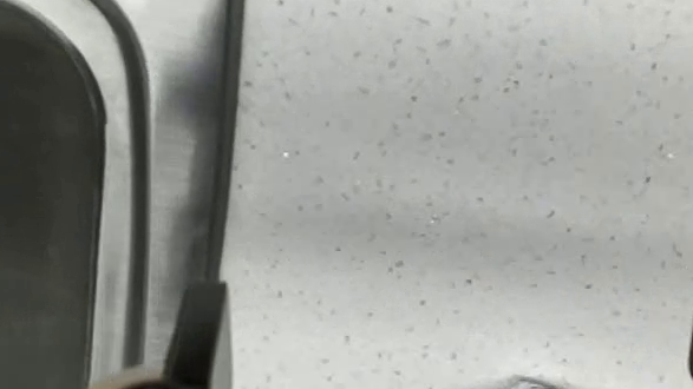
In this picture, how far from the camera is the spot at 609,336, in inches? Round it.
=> 15 inches
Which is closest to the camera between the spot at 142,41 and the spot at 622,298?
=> the spot at 142,41
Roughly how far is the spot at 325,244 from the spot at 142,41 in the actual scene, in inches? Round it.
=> 4 inches
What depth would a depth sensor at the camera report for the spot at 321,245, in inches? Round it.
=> 14 inches
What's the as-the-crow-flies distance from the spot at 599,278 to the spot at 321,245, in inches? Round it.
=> 5 inches
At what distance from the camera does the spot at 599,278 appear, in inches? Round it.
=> 15 inches
